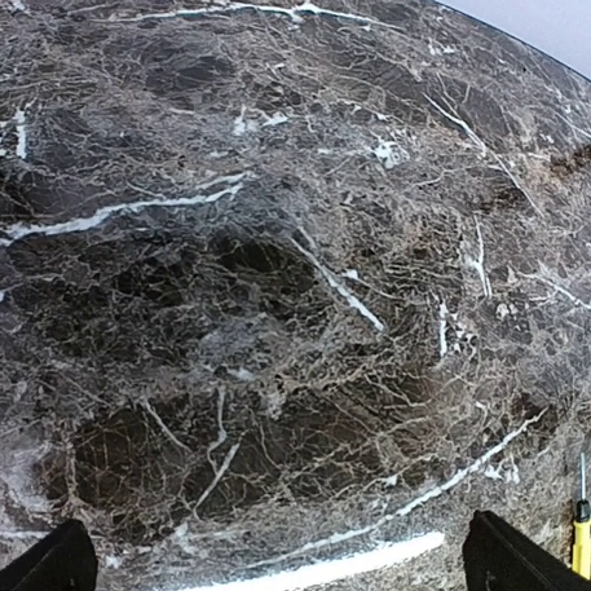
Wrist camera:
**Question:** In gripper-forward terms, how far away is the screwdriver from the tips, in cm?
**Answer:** 12.6 cm

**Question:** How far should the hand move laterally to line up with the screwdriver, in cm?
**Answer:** 28.9 cm to the right

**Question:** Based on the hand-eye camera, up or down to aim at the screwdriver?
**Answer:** Down

